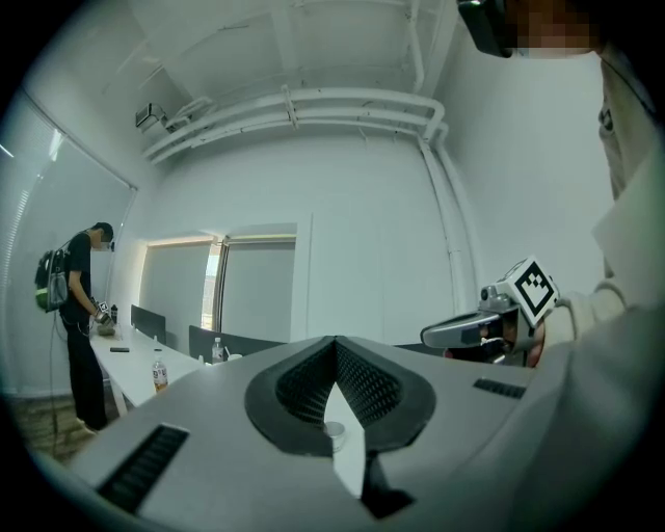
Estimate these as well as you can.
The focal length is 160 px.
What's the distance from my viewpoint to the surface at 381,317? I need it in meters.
The surface at 381,317 sits about 0.942 meters away.
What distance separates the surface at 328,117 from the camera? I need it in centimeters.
Approximately 115.3 centimeters.
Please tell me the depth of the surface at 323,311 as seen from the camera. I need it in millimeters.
About 951 millimeters from the camera.
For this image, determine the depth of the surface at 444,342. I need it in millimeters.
Somewhere near 168 millimeters.
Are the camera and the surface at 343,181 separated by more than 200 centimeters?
No
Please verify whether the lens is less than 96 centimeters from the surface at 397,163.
No
